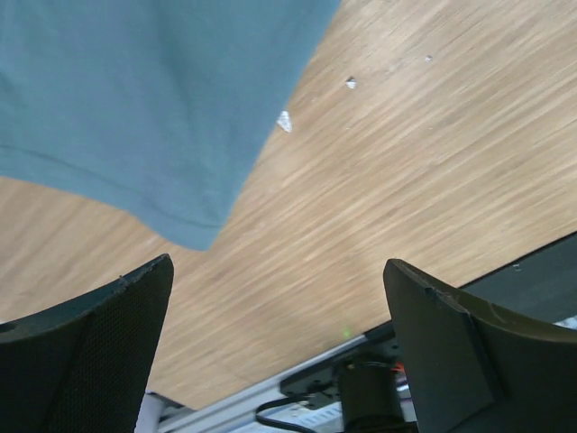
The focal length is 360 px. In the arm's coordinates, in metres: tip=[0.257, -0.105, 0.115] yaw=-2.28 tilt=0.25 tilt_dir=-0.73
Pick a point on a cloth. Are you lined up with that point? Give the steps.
Cloth: at (141, 105)
Going straight down, the gripper lands at: (281, 151)
Error right in the picture ≈ -0.088 m
Error up in the picture ≈ 0.030 m
Picture right, in the arm's axes = (cos(yaw), sin(yaw)) = (cos(-2.28), sin(-2.28)) = (-0.651, -0.759)
Picture up, in the arm's axes = (-sin(yaw), cos(yaw)) = (0.759, -0.651)
Move = error right × picture right + error up × picture up = -0.088 × (-0.651, -0.759) + 0.030 × (0.759, -0.651) = (0.080, 0.047) m
Goal = tip + move = (0.257, -0.105) + (0.080, 0.047) = (0.337, -0.058) m
Length of the move = √(0.080² + 0.047²) = 0.093 m
Lined up (within 0.02 m)? 0.093 ≥ 0.02, so no
